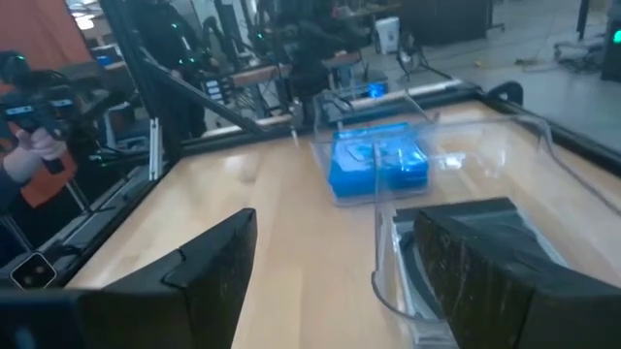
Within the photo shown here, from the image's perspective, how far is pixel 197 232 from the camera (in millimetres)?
462

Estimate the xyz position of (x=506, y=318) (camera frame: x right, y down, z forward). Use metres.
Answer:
(0.041, 0.031, 0.066)

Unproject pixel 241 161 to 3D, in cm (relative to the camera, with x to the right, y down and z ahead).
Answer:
(-15.4, -3.0, 69.3)

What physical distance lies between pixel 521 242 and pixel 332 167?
0.25 metres

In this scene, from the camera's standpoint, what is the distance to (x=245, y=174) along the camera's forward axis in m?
0.62

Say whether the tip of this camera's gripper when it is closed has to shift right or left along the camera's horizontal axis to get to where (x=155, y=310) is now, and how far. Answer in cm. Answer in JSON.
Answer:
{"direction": "left", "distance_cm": 3.6}

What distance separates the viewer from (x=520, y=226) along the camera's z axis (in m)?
0.29

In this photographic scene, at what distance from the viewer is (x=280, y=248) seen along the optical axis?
15.46 inches

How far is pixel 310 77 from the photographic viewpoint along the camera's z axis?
1.857 feet

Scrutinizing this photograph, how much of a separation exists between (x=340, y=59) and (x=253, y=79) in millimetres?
820

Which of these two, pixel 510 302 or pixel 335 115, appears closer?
pixel 510 302

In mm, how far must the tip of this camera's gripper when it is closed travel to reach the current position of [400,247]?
230

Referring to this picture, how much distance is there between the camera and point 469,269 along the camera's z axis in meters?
0.08

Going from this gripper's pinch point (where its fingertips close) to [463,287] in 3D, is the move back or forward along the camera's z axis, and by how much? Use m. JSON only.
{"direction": "back", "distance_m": 0.028}

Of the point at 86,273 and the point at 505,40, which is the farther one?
the point at 505,40

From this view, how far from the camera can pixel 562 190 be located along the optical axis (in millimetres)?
388

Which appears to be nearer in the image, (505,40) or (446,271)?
(446,271)

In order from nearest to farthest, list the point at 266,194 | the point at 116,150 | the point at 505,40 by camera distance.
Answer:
the point at 266,194
the point at 116,150
the point at 505,40

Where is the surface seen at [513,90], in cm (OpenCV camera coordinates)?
(36.8, -15.3, 56.8)

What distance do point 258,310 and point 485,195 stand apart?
31.7cm

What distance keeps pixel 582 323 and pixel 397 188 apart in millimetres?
416

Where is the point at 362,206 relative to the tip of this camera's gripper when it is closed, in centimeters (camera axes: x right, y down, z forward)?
(6.1, 2.6, 33.3)

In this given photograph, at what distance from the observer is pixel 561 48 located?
2351 mm

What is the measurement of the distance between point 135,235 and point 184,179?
0.621 feet

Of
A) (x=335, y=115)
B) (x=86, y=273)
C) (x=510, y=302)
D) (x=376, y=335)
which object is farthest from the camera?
(x=335, y=115)

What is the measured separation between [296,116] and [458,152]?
1.072 ft

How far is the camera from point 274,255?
1.257ft
